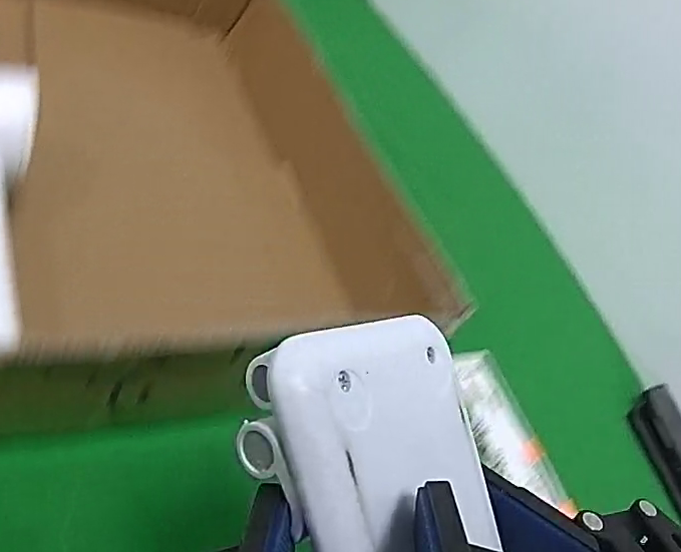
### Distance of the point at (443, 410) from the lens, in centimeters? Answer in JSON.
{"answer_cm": 14.0}

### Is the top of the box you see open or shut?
Open

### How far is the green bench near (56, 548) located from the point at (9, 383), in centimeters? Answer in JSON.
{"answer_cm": 6.8}

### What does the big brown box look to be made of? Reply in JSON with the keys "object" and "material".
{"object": "brown box", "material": "cardboard"}

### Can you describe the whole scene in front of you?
A brown box with raised sides sits on a green surface, with something white inside it at the left edge of the view. In front of it, a white device with rounded corners and visible screws is near my gripper, partly covering a clear packet with orange marks. A pale area lies beyond the green surface, and a black object is at the right edge.

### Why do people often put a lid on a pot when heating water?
To make it boil faster

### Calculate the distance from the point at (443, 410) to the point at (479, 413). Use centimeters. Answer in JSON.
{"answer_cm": 19.6}

